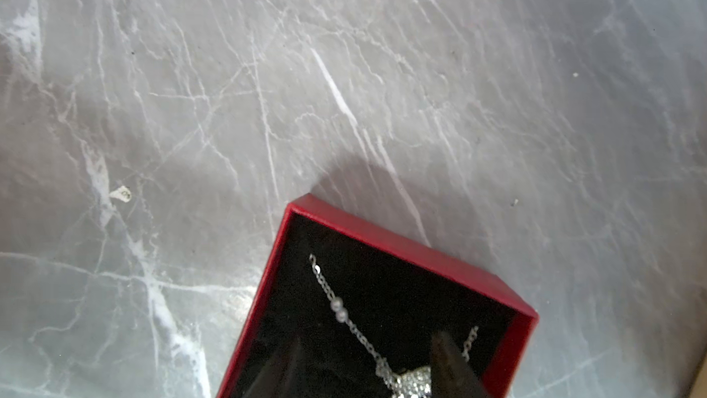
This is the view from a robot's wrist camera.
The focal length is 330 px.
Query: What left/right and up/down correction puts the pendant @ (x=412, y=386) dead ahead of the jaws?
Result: Right by 1.6 centimeters; down by 3.7 centimeters
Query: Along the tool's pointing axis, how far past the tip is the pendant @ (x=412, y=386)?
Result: 1.3 centimeters
